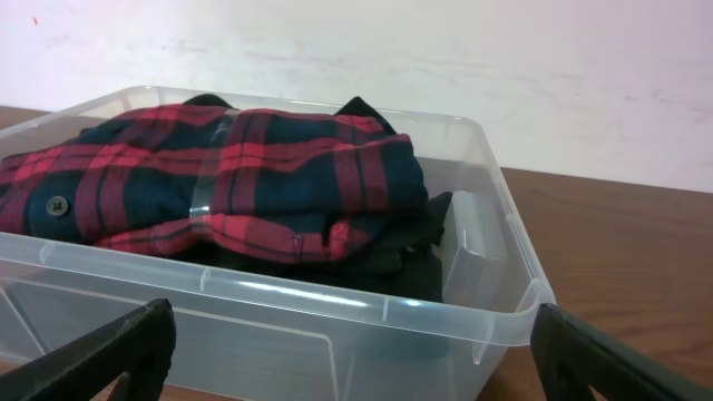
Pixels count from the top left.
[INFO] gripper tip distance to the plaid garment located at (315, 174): 0.137 m.
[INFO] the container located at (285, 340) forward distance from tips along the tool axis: 0.066 m.
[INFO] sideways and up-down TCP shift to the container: Left by 0.035 m; down by 0.072 m.
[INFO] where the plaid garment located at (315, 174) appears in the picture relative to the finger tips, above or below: Above.
